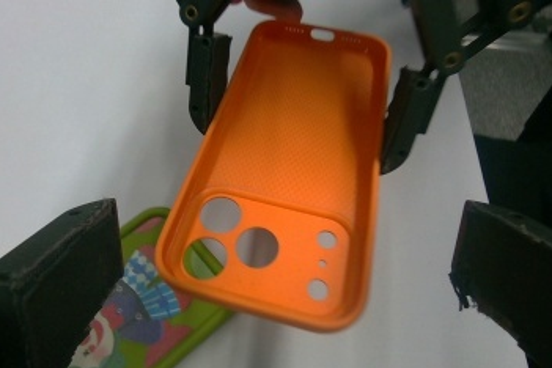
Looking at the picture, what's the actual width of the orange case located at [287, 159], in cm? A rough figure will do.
8 centimeters
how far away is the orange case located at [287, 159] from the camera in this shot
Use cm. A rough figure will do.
15 centimeters
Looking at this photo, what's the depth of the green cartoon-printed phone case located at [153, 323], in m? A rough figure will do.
0.17 meters
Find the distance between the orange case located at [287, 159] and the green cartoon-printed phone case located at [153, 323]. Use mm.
103 millimeters
